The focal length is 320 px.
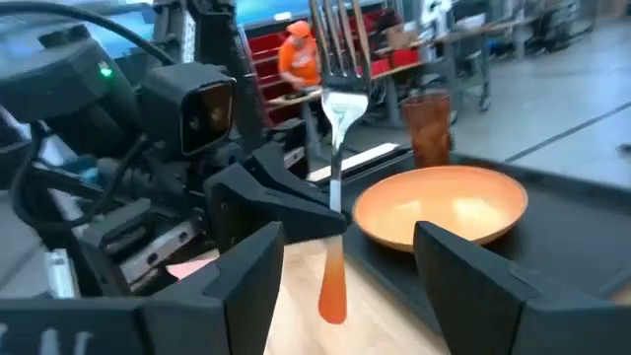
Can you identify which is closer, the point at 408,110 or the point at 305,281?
the point at 305,281

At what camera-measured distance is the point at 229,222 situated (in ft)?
0.61

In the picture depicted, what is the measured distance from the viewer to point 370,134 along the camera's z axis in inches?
142.34

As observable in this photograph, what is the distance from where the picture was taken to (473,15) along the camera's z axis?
3.36m

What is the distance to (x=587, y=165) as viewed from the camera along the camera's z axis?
2036 mm

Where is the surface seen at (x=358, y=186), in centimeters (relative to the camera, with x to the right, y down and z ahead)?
(8.7, 1.8, 65.7)

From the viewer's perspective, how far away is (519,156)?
7.743 feet

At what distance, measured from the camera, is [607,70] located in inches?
144.85

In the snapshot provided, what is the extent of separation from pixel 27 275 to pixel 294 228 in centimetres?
341.7

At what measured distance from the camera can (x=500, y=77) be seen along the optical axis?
4.67 metres

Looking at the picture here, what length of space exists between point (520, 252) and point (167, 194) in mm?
394

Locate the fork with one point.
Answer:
[337, 109]

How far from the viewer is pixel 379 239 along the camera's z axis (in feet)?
1.43

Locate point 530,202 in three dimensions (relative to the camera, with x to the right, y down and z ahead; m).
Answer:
(0.318, 0.037, 0.469)

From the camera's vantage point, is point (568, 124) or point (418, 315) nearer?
point (418, 315)

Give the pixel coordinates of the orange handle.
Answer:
(333,292)

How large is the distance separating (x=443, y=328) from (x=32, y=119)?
243 millimetres

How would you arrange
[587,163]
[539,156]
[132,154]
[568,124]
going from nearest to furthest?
[132,154], [587,163], [539,156], [568,124]

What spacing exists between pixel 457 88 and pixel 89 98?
11.930 feet
